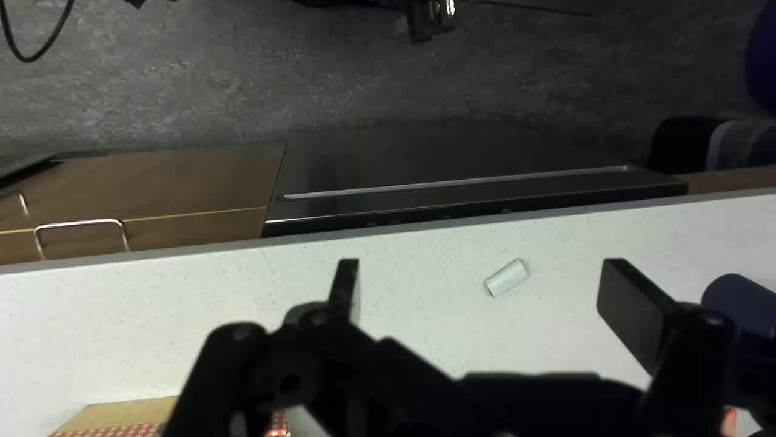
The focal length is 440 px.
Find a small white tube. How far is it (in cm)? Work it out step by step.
Location: (507, 277)
Edges: (488, 290), (525, 266)
Size in the image = sqrt((525 - 488)**2 + (290 - 266)**2) = 44 px
Actual size ~ 5.6 cm
Distance from the camera = focal length * actual size / size in the image = 440 * 5.6 / 44 = 56.0 cm
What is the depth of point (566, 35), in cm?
132.3
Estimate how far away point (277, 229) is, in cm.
54.6
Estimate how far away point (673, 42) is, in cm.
138.9
